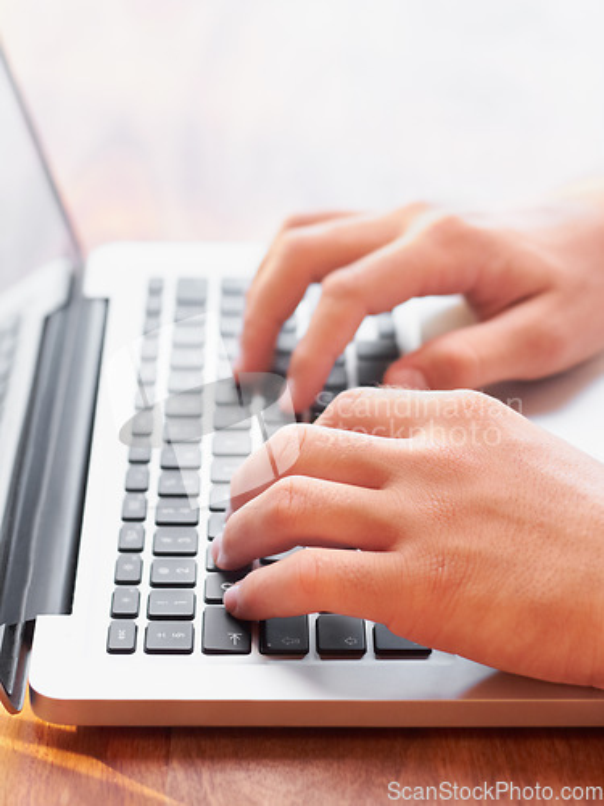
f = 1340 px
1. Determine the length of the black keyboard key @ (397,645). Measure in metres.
0.020 m.
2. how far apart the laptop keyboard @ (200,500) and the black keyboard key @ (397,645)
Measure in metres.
0.100 m.
